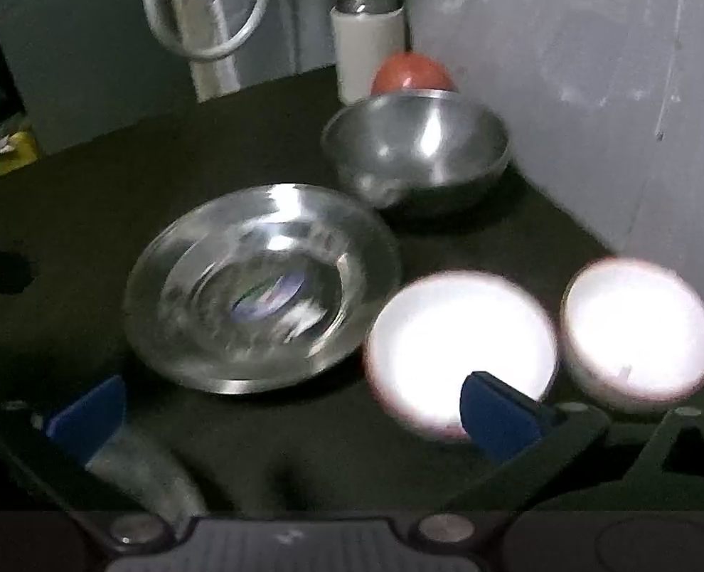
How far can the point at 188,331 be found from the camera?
0.983ft

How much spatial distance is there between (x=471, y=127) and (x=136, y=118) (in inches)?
38.47

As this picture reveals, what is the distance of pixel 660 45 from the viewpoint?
8.85 inches

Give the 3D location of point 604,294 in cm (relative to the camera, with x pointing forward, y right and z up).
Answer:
(25.2, 13.1, -0.6)

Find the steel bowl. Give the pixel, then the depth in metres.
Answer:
(417, 149), 0.374 metres

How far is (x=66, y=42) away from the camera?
88.5 cm

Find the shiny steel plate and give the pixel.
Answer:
[261, 287]

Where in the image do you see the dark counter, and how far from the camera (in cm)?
(115, 159), 44.9 cm

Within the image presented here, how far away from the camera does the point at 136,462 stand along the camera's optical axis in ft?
0.68

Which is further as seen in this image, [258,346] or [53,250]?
[53,250]

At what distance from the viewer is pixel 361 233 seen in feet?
1.04

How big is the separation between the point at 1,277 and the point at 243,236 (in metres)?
0.17

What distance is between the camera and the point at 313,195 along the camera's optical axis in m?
0.34

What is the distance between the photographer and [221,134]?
1.519 feet

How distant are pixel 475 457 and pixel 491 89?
27.8 centimetres

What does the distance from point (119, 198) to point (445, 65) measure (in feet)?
0.99

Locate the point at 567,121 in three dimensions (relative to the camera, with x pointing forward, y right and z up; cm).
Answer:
(32.0, 14.7, 10.7)

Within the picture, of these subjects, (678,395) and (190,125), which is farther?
(190,125)

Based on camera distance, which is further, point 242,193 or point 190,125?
point 190,125

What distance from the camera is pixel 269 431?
0.25 meters
